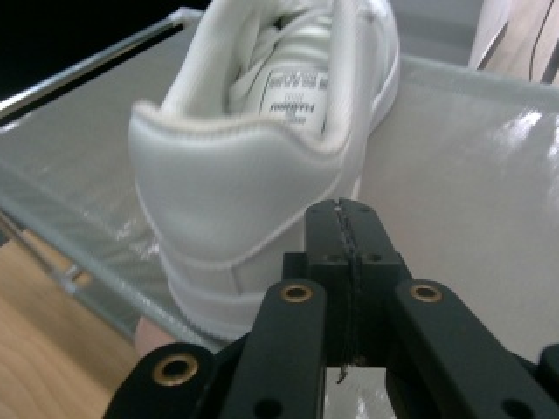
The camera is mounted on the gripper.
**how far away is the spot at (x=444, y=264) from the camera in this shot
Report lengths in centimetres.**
18.5

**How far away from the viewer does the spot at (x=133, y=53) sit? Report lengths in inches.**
15.1

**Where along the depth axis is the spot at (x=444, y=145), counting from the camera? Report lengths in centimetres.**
23.3

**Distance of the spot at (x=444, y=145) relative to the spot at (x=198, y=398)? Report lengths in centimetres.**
22.5

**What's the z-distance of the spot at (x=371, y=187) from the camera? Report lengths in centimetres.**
22.4

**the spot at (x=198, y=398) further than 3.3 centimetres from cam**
yes

